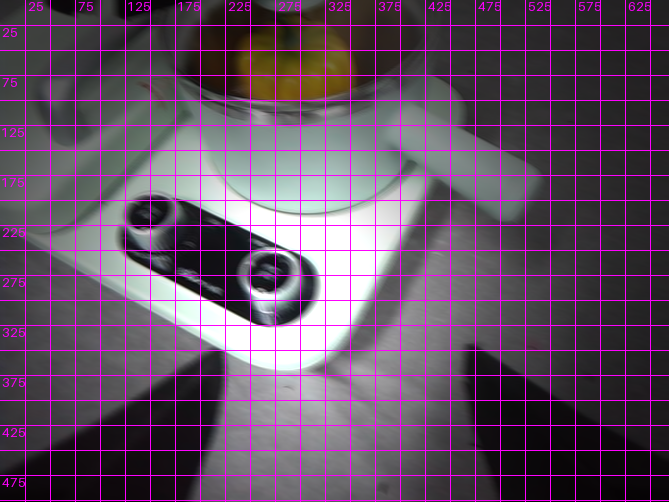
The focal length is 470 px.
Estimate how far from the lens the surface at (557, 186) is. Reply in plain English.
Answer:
About 38.5 centimeters from the camera.
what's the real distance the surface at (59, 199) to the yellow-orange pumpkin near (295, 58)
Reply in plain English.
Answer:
About 17.1 centimeters, straight-line.
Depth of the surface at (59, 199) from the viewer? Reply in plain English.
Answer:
The camera is 28.8 centimeters from the surface at (59, 199).
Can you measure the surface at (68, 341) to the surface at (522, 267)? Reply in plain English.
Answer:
Roughly 32.4 centimeters.
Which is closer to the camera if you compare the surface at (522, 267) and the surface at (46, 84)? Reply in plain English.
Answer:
It looks like the surface at (46, 84) is nearer.
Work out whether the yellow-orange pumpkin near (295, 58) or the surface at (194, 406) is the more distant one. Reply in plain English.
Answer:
The yellow-orange pumpkin near (295, 58) is further.
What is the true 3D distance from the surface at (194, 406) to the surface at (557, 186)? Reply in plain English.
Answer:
roughly 36.0 centimeters
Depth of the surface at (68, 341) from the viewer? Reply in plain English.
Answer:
The depth is 32.4 centimeters.
